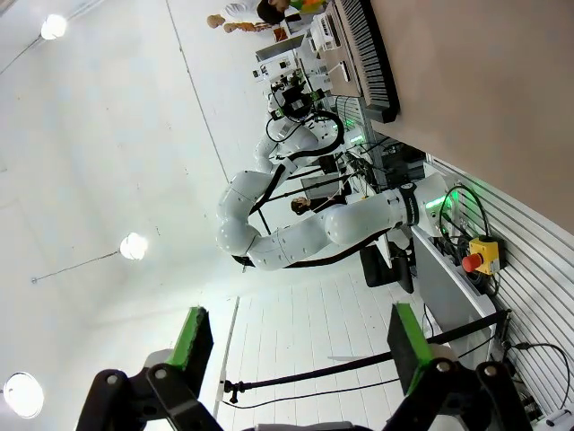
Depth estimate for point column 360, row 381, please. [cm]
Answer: The camera is 257.5 cm from point column 360, row 381.
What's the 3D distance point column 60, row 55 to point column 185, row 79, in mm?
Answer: I'd say 2621 mm.
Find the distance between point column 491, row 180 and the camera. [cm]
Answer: That's 40.4 cm.
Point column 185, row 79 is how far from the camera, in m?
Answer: 4.756 m from the camera.
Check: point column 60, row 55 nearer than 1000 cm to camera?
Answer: yes
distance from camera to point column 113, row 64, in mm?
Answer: 4487 mm, roughly.
